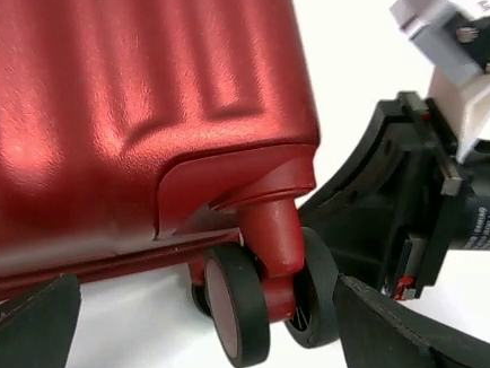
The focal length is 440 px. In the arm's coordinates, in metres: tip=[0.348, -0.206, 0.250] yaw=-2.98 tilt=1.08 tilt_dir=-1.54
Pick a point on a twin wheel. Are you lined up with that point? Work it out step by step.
Twin wheel: at (250, 301)
Where the gripper would land, going straight down: (154, 302)
Error right in the image: about 0.025 m
Error up in the image: about -0.005 m
Image right, in the arm's axes = (cos(yaw), sin(yaw)) = (cos(-2.98), sin(-2.98)) = (-0.987, -0.161)
Image up, in the arm's axes = (-sin(yaw), cos(yaw)) = (0.161, -0.987)
Move = error right * image right + error up * image up = 0.025 * (-0.987, -0.161) + (-0.005) * (0.161, -0.987) = (-0.025, 0.001) m
Goal = tip + move = (0.348, -0.206) + (-0.025, 0.001) = (0.323, -0.205) m
Length of the move = sqrt((-0.025)^2 + 0.001^2) = 0.025 m
Lined up (within 0.02 m)? 0.025 >= 0.02, so no
